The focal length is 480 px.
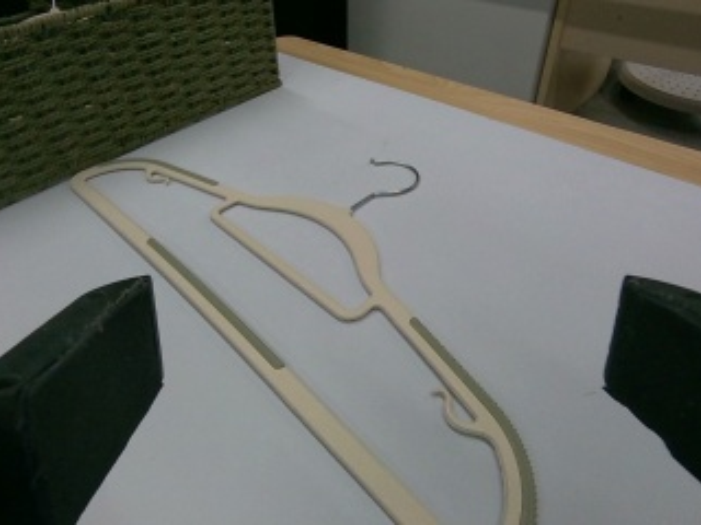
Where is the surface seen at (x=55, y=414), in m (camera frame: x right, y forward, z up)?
(-0.039, 0.061, -0.020)

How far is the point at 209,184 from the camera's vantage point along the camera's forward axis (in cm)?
38.1

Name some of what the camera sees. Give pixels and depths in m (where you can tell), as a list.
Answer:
- basket [40,99]: 0.359 m
- hanger [314,272]

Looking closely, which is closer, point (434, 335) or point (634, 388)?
point (634, 388)

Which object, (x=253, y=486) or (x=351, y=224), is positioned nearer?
(x=253, y=486)

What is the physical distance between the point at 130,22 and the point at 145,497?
14.15 inches

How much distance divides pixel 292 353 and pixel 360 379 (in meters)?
0.04

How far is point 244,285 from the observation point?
0.30 meters

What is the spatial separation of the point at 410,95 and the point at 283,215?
226 mm

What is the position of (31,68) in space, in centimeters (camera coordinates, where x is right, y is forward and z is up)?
(-23.8, 34.7, 14.5)

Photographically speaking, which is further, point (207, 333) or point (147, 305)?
point (207, 333)

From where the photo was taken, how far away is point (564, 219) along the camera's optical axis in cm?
33.4

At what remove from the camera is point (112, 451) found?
75 millimetres

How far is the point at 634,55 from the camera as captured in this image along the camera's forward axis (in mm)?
1256

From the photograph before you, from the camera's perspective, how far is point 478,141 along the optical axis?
417mm

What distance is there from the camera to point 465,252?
313 mm

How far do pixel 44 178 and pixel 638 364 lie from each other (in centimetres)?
43.3

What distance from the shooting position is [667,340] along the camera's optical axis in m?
0.08
